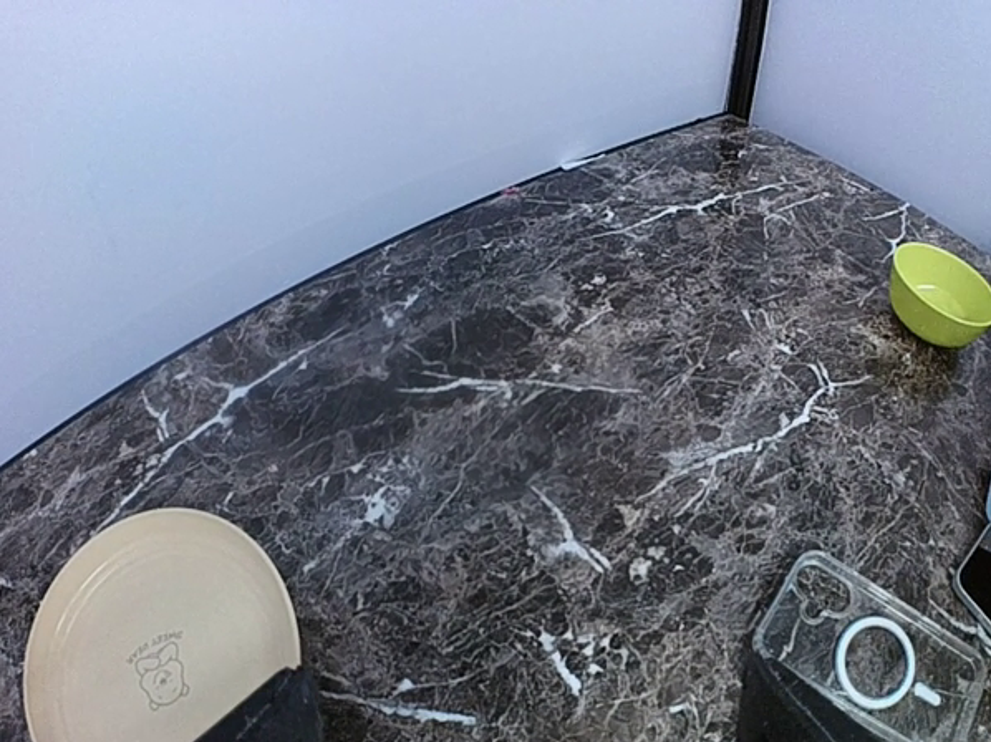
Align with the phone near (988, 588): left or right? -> Right.
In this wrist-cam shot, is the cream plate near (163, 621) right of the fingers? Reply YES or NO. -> NO.
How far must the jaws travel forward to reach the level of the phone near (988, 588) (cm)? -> 13.2 cm.
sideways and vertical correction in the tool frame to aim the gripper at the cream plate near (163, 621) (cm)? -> 21.6 cm to the left, 14.9 cm down.
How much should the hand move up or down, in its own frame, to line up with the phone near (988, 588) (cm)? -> 13.2 cm down.
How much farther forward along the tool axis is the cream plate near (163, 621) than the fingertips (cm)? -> 13.8 cm.
